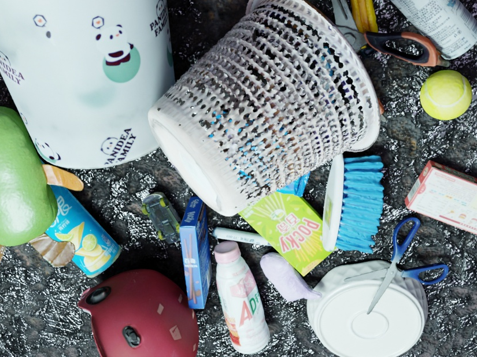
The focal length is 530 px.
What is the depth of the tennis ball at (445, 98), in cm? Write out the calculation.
Opposite edges: (419, 95), (472, 95)
Real size ≈ 6.9 cm
Apparent size = 472 - 419 = 53 px
Distance = focal length * real size / apparent size = 530 * 6.9 / 53 = 69.0 cm
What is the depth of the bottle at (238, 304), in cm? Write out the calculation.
Opposite edges: (224, 241), (254, 353)
Real size ≈ 19.2 cm
Apparent size = sqrt((254 - 224)^2 + (353 - 241)^2) = 116 px
Distance = focal length * real size / apparent size = 530 * 19.2 / 116 = 87.7 cm
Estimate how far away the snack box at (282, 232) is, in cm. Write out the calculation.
Opposite edges: (262, 198), (323, 259)
Real size ≈ 13.4 cm
Apparent size = sqrt((323 - 262)^2 + (259 - 198)^2) = 86 px
Distance = focal length * real size / apparent size = 530 * 13.4 / 86 = 82.6 cm
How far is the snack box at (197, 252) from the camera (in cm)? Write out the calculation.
Opposite edges: (191, 196), (202, 309)
Real size ≈ 17.7 cm
Apparent size = sqrt((202 - 191)^2 + (309 - 196)^2) = 114 px
Distance = focal length * real size / apparent size = 530 * 17.7 / 114 = 82.3 cm
